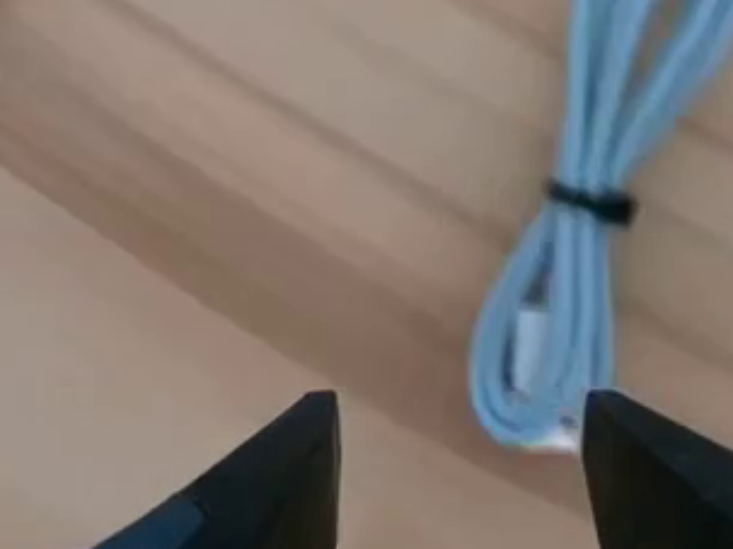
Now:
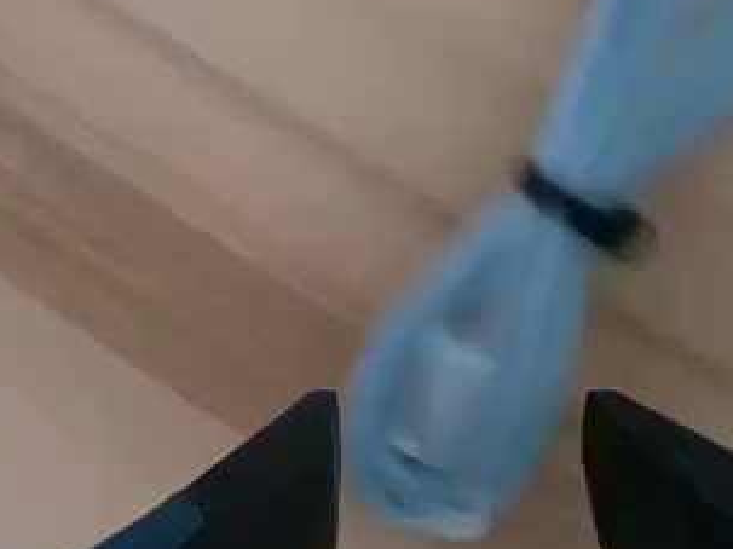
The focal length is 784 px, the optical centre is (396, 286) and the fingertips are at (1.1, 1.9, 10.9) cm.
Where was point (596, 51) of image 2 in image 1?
[580, 95]
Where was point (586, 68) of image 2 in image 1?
[576, 107]
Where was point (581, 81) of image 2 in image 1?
[574, 116]
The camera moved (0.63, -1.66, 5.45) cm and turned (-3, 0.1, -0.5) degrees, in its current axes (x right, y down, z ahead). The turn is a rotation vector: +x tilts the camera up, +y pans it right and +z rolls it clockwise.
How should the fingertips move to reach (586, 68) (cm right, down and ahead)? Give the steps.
In image 1: (576, 107)
Lens distortion: small
Corrected for the turn = (576, 107) rotated by (3, -0.1, 0.5) degrees = (579, 65)
Disparity in x = 579 - 586 = -7 px, too small to triangulate
Estimated depth ~ 10.3 cm
Right of the camera = (x - centre x) * depth / focal length = (586 - 396) * 10.3 / 784 = 2.5 cm
Down from the camera = (y - centre y) * depth / focal length = (68 - 286) * 10.3 / 784 = -2.9 cm
From the fingertips = (right, down, depth) - fingertips = (2.5, -2.9, 10.3) - (1.1, 1.9, 10.9) = (1.4, -4.8, -0.6) cm
Is that point where the fingertips would close? no
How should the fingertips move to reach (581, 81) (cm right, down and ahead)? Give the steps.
In image 1: (574, 116)
Lens distortion: small
Corrected for the turn = (574, 116) rotated by (3, -0.1, 0.5) degrees = (577, 74)
Disparity in y = 74 - 81 = -7 px, too small to triangulate
Estimated depth ~ 10.4 cm
Right of the camera = (x - centre x) * depth / focal length = (581 - 396) * 10.4 / 784 = 2.5 cm
Down from the camera = (y - centre y) * depth / focal length = (81 - 286) * 10.4 / 784 = -2.7 cm
From the fingertips = (right, down, depth) - fingertips = (2.5, -2.7, 10.4) - (1.1, 1.9, 10.9) = (1.4, -4.6, -0.5) cm
Is that point where the fingertips would close? no
